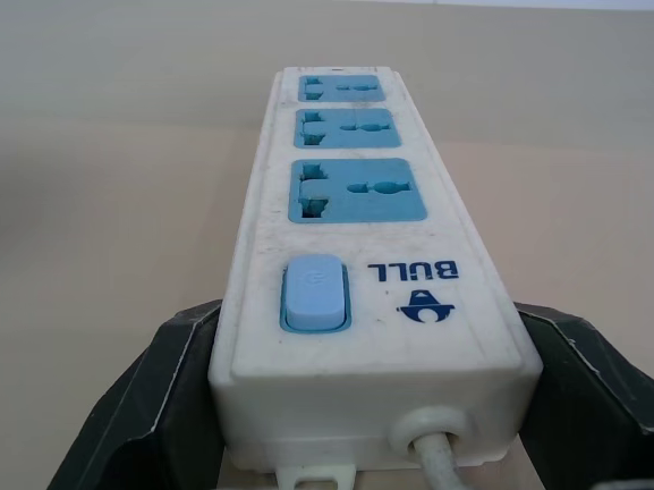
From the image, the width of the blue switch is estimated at 1 cm.
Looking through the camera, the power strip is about 8 cm away.
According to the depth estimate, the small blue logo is 8 cm from the camera.
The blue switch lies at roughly 8 cm from the camera.
